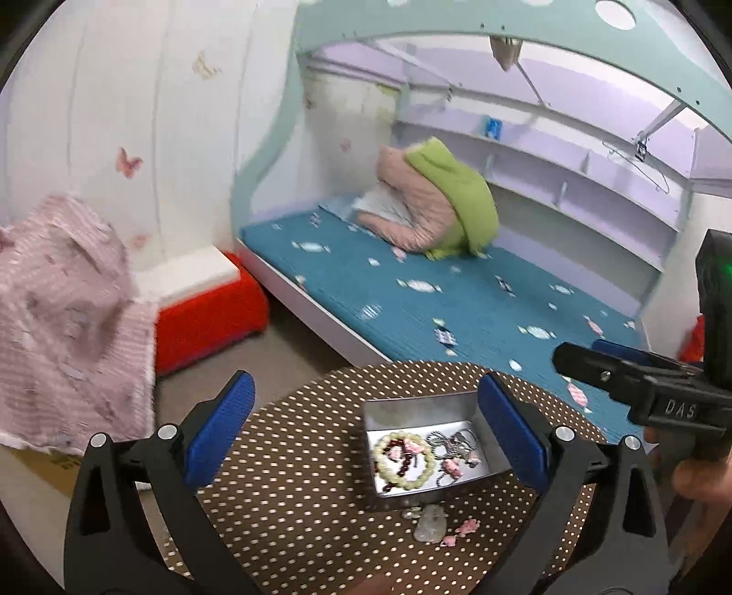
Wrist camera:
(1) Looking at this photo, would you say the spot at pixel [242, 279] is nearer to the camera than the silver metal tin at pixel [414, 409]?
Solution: No.
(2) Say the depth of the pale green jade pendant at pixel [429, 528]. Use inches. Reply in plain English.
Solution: The pale green jade pendant at pixel [429, 528] appears at a camera distance of 7in.
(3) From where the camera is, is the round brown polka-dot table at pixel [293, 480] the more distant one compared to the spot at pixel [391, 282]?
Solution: No.
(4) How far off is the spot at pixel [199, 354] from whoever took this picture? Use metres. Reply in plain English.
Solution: From the lens, the spot at pixel [199, 354] is about 1.04m away.
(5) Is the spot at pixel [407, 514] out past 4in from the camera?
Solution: Yes.
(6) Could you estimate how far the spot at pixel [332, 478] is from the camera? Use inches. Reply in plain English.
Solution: Seen from the camera, the spot at pixel [332, 478] lies at a depth of 9in.
